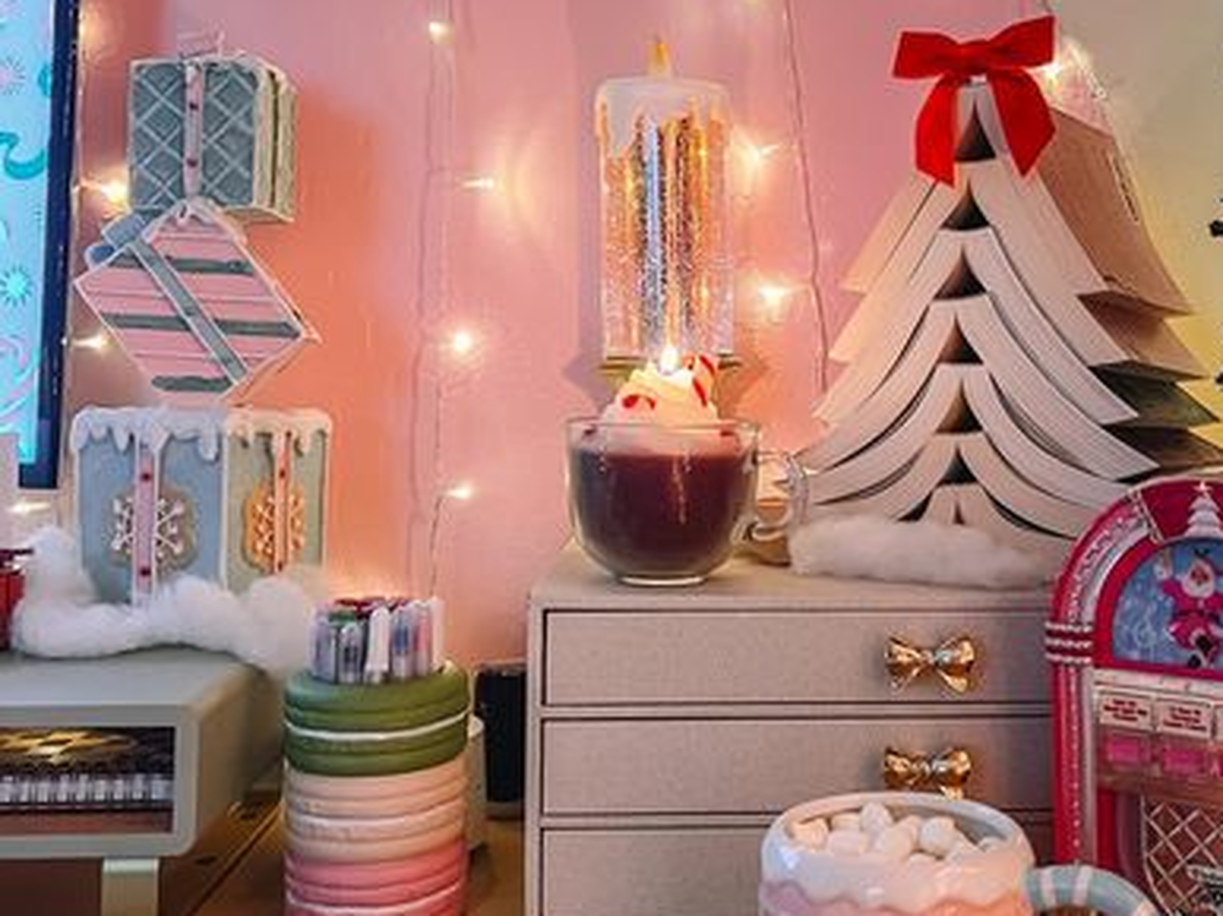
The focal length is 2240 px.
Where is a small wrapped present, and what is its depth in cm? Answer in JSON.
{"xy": [197, 494], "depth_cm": 123.6}
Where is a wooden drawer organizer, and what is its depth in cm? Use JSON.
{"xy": [747, 734], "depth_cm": 111.0}
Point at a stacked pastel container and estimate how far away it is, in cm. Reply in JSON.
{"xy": [374, 810], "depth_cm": 110.3}
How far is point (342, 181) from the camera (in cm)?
139.2
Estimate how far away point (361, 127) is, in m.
1.40
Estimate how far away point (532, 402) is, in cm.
138.6
